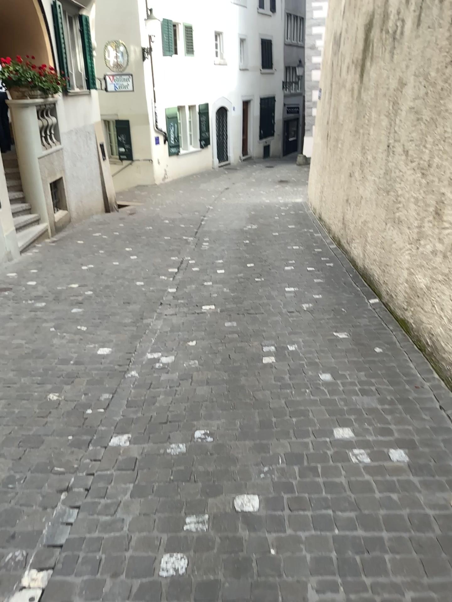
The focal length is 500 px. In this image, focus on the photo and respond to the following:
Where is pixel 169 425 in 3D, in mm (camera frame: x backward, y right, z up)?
(-2758, -306, -724)

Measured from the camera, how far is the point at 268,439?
2566 mm

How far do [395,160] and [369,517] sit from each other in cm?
312

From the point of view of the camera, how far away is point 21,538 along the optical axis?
77.0 inches

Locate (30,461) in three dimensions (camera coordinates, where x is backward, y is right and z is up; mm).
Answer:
(-2461, -956, -820)

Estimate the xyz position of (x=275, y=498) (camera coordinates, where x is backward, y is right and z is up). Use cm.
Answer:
(-212, 21, -87)

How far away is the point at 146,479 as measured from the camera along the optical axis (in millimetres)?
2303

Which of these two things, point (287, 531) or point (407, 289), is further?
point (407, 289)

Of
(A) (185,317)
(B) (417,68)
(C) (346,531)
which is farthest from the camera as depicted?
(A) (185,317)

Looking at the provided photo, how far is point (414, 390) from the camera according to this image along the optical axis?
3041 mm

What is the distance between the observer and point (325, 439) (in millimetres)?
2541

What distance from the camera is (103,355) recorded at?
376cm

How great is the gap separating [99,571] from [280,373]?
5.97 ft

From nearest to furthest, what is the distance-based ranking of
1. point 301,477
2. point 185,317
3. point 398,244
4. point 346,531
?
point 346,531 < point 301,477 < point 398,244 < point 185,317

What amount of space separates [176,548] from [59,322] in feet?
9.78

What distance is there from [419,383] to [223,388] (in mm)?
1222

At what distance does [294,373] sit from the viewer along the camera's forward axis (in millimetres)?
3338

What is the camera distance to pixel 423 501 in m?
2.08

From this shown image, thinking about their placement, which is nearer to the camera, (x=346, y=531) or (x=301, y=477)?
(x=346, y=531)

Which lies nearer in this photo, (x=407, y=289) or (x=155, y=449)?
(x=155, y=449)

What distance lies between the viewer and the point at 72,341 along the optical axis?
404 centimetres

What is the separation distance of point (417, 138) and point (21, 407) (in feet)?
10.8

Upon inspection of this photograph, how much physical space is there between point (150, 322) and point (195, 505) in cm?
248
